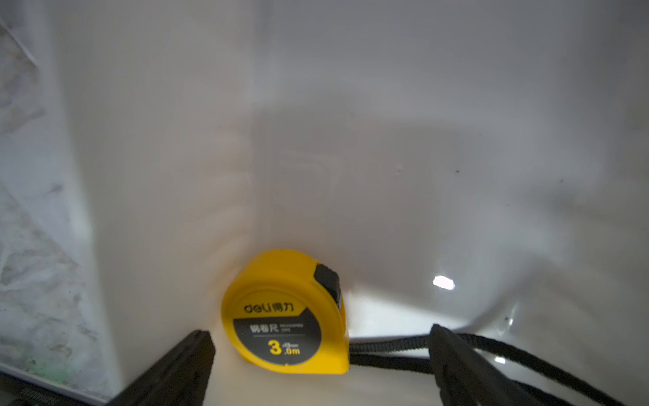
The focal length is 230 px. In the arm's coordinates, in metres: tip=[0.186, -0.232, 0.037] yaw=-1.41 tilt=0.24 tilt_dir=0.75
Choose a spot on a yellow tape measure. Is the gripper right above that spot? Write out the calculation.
Yellow tape measure: pixel (282, 308)
Going straight down, the gripper lands at: (321, 339)
Offset right in the image: about -0.016 m
Offset up in the image: about 0.013 m
Image right, in the arm's axes = (cos(yaw), sin(yaw)) = (cos(-1.41), sin(-1.41)) = (0.160, -0.987)
Image up, in the arm's axes = (-sin(yaw), cos(yaw)) = (0.987, 0.160)
Move = offset right * image right + offset up * image up = -0.016 * (0.160, -0.987) + 0.013 * (0.987, 0.160) = (0.010, 0.018) m
New position = tip + move = (0.186, -0.232) + (0.010, 0.018) = (0.196, -0.214) m
Length of the move = sqrt(0.010^2 + 0.018^2) = 0.021 m
Lined up (within 0.02 m)? 0.021 >= 0.02, so no
